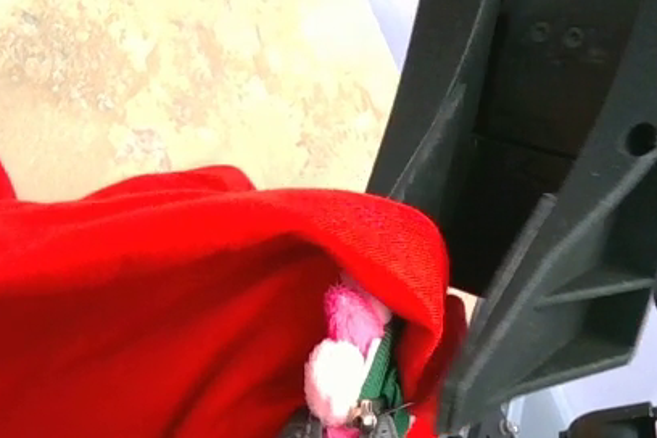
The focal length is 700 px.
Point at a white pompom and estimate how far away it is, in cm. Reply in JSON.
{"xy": [335, 366], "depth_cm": 13.6}
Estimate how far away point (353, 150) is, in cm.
50.0
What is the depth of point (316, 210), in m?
0.142
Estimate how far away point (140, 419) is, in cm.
16.1
